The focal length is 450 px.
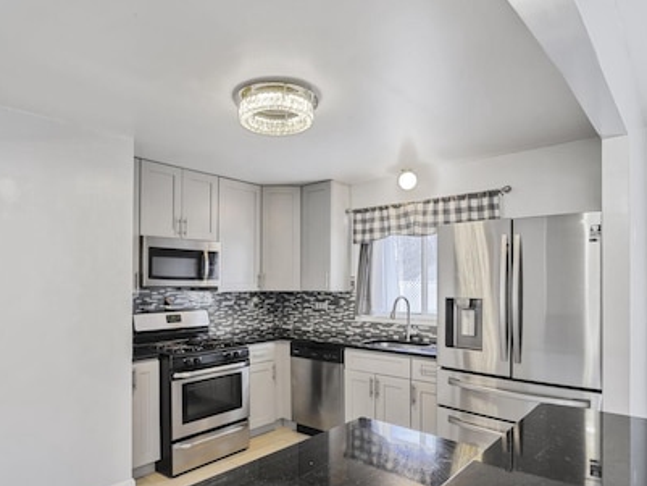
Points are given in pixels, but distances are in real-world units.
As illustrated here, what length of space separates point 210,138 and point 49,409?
192cm

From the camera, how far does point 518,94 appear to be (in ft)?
7.87

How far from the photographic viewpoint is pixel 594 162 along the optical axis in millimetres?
3191

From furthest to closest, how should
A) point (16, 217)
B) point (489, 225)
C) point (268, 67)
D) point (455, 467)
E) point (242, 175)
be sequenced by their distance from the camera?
point (242, 175)
point (489, 225)
point (16, 217)
point (268, 67)
point (455, 467)

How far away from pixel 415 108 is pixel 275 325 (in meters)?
3.00

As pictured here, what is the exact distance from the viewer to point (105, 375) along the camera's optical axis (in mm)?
2700

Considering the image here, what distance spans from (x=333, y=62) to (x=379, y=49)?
8.1 inches

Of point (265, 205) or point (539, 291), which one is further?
point (265, 205)

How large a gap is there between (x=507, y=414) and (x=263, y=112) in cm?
227

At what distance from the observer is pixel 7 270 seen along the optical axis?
2.31 meters

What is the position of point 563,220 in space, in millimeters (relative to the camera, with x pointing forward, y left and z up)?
(2701, -1367, 116)

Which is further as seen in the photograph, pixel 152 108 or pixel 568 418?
pixel 152 108

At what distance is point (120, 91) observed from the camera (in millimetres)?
2229

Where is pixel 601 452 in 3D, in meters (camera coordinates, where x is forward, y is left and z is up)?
(1.18, -0.72, -0.55)

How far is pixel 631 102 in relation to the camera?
2358 millimetres

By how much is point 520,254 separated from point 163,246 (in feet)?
8.29

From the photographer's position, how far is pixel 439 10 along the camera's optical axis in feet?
5.42

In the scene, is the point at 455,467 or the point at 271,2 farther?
the point at 271,2

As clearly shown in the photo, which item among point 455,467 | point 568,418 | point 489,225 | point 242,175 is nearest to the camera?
point 455,467

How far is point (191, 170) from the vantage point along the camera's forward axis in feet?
12.3

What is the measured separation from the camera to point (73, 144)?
8.72 ft

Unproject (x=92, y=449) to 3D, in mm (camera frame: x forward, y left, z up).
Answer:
(2583, 1439, -1285)

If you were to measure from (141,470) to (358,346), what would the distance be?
1.91m
